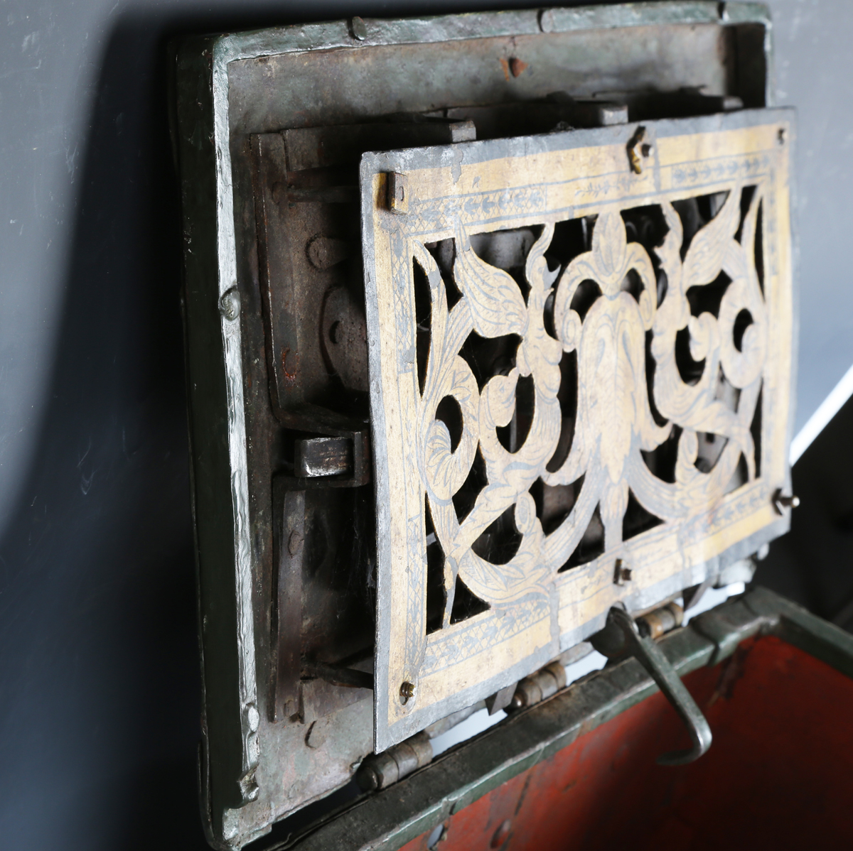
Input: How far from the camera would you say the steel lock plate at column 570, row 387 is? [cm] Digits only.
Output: 59.2
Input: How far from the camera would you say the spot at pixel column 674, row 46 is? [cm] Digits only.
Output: 65.1
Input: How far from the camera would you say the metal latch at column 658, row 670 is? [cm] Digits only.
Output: 63.2
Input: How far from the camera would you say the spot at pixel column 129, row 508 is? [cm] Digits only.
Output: 55.3
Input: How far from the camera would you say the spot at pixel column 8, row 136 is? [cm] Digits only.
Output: 48.5
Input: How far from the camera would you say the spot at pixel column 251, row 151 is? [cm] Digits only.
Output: 50.6
